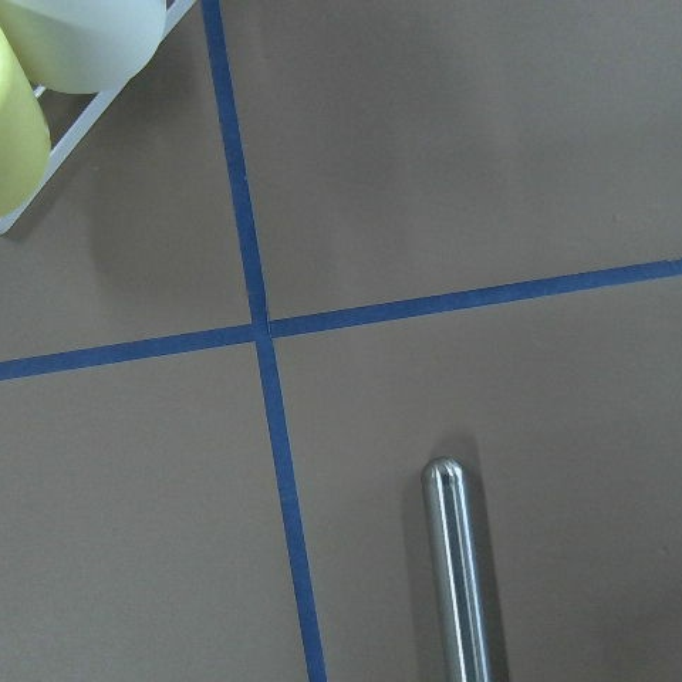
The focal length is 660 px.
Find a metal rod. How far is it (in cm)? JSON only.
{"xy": [442, 475], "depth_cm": 35.5}
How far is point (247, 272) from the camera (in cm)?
36.0
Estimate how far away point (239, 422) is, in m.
0.361
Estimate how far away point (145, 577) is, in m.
0.358
